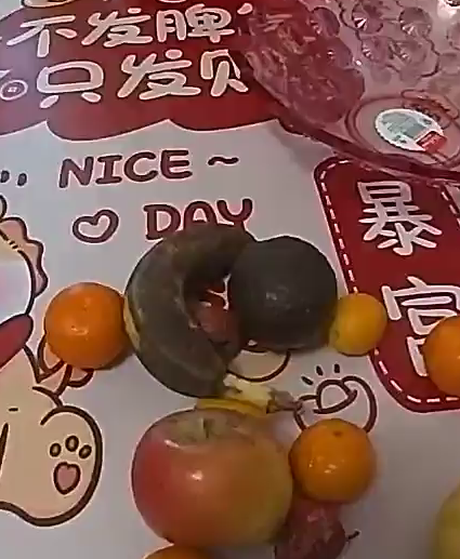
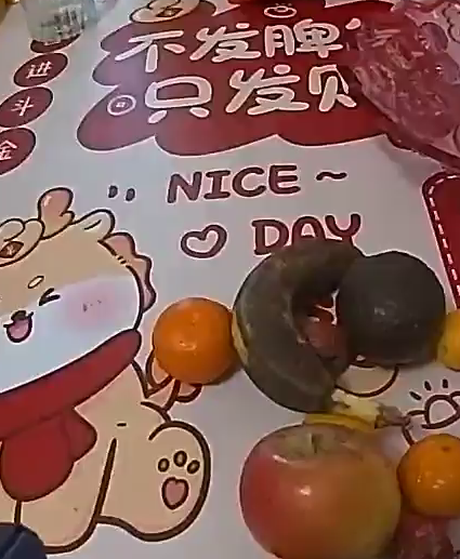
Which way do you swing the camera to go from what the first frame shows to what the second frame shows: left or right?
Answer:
Left.
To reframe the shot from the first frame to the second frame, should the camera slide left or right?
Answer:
Left.
